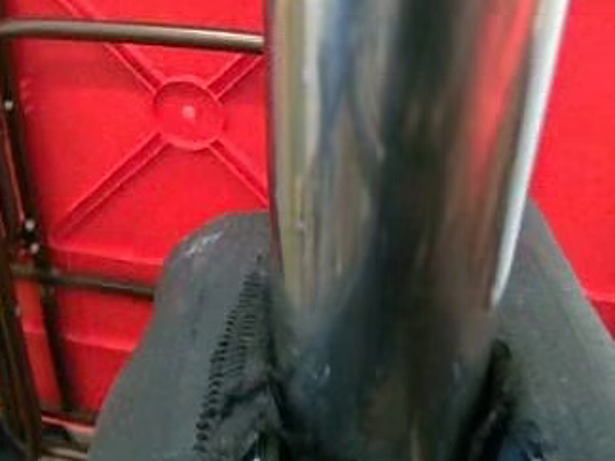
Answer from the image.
Is the gap between the camera and the metal pole at x=435, y=54 smaller than 1.3 inches? Answer yes or no.
No.
what depth is the point at x=490, y=105 at
Use inches. Digits only.
2.8
Under 20 inches from the camera, the point at x=65, y=99? Answer yes or no.
No.
What's the front-to-back distance from the point at x=46, y=141 to the point at x=14, y=422, relative to the camera (inches)? Digits only.
5.8
Say whether the point at x=57, y=112 sits closer to the lens than the point at x=505, y=18 does. Answer yes or no.
No.
Give me the depth of the point at x=143, y=139. Use inches. Digits only.
26.9
Based on this photo, what's the distance between the metal pole at x=435, y=54 and the point at x=143, y=139 (inches)? Digits only.
25.2
